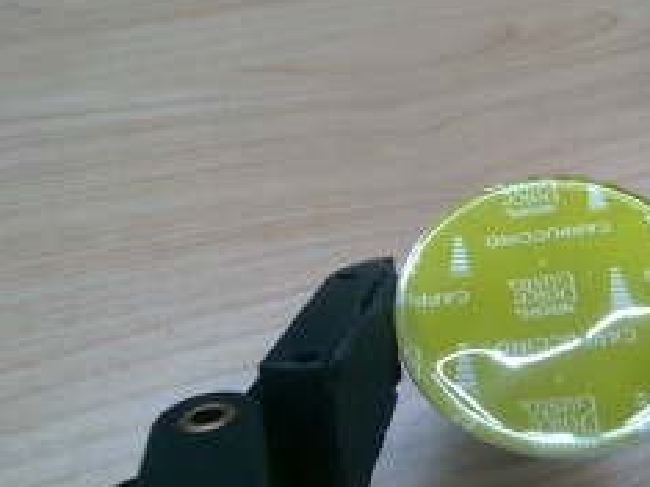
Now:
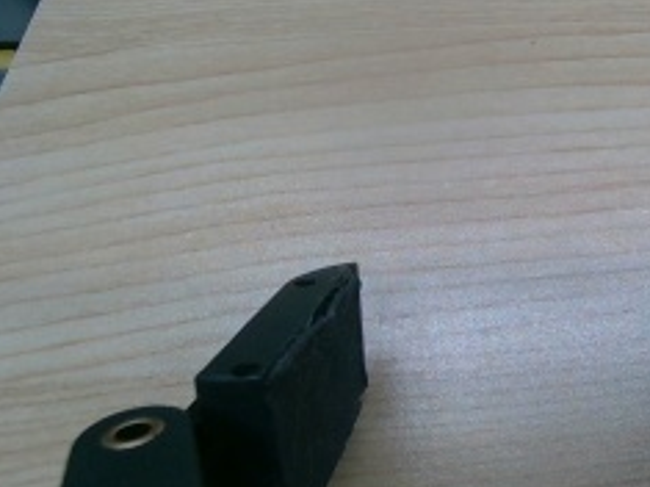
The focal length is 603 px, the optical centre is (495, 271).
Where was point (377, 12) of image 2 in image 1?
[2, 316]
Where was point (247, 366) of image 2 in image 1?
on the gripper
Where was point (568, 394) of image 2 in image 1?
out of view
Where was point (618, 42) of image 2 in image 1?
[262, 312]
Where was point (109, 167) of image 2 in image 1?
out of view
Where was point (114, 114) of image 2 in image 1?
out of view
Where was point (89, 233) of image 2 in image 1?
out of view
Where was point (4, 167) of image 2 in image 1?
out of view
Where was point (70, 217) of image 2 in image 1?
out of view
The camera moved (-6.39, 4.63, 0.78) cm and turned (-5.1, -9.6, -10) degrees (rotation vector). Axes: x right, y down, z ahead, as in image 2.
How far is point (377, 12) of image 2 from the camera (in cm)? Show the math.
Match in image 1: (2, 316)
Lens distortion: small
With the camera's turn undone = (2, 316) rotated by (5.1, 9.6, 10) degrees = (154, 192)
Shift in x = 154 − 377 = -223 px
Pixels from centre = 154 − 495 = -341 px
Depth = (focal length × move right − pixels from centre × move ahead) / shift = (603 × (-6.39) − (-341) × 0.78) / (-223) = (-3853.17 − (-265.98)) / (-223) = -3587.19 / (-223) = 16.1 cm
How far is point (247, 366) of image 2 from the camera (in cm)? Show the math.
Match in image 1: it moves with the camera, so can't triangulate
Depth by eye ≈ 6.5 cm
